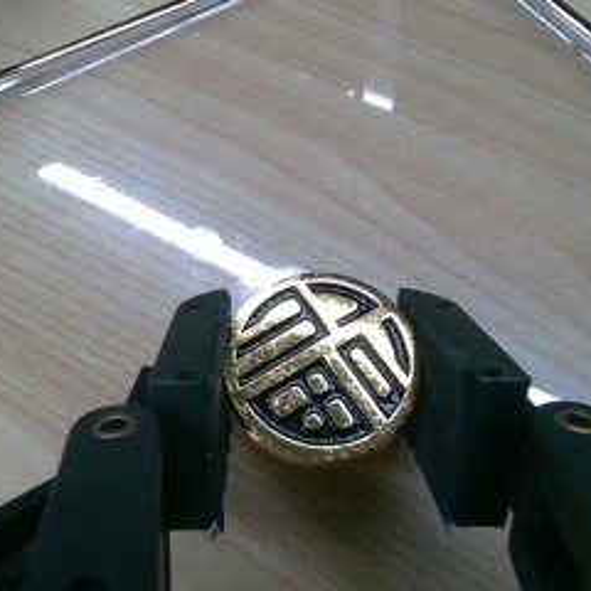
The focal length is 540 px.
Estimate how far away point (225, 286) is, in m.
0.127
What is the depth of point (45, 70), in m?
0.158
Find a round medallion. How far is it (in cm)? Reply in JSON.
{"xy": [321, 363], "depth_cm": 7.9}
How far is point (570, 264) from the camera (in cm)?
12.8
